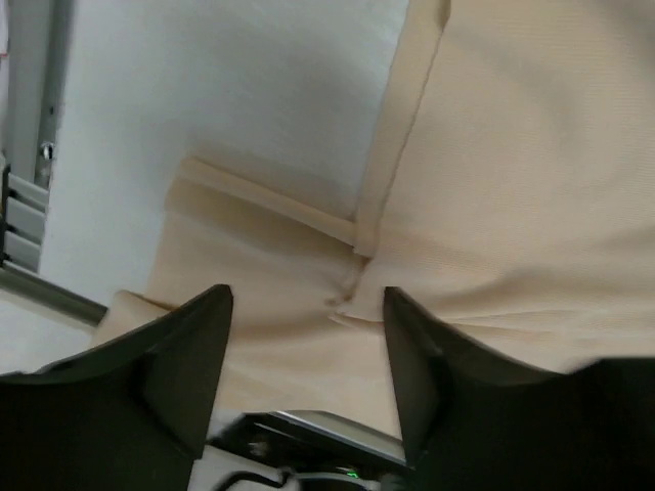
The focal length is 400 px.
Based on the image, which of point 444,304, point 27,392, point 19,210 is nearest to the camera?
point 27,392

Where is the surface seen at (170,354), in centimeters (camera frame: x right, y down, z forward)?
(-3.2, 2.3, 8.7)

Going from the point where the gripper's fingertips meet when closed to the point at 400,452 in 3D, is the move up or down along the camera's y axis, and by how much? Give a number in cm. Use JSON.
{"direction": "down", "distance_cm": 2.2}

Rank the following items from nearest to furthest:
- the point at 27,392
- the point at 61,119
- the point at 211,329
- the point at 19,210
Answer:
the point at 27,392
the point at 211,329
the point at 61,119
the point at 19,210

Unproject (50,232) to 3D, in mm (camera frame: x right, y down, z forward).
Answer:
(-133, -8, 196)

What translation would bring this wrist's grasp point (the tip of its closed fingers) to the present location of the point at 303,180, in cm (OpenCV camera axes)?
(-0.1, -4.3, 0.6)

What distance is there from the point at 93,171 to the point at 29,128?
0.045 metres

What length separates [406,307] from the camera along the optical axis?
11.7 centimetres

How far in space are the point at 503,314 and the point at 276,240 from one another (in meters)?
0.113

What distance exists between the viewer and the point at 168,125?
146 millimetres

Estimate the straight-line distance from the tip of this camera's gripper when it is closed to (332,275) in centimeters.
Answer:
4.1

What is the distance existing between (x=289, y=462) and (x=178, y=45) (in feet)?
1.094

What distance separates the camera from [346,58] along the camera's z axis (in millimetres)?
122

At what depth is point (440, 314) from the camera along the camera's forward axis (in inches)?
7.74

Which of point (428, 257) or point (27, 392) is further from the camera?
point (428, 257)

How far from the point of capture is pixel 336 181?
153 mm

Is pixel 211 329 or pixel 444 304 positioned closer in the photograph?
pixel 211 329

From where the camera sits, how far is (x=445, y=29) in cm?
11.3

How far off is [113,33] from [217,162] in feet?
0.171

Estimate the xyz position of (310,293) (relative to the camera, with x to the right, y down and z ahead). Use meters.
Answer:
(-0.005, 0.022, 0.200)

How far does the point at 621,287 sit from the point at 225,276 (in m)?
0.179

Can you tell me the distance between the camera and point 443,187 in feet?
0.486

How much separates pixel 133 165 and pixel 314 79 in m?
0.083

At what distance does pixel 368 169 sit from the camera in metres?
0.148

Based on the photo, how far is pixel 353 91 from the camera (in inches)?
5.07

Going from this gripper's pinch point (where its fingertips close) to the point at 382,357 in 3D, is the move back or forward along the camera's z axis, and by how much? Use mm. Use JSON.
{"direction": "back", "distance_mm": 51}

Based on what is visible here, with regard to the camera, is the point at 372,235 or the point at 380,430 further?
the point at 372,235
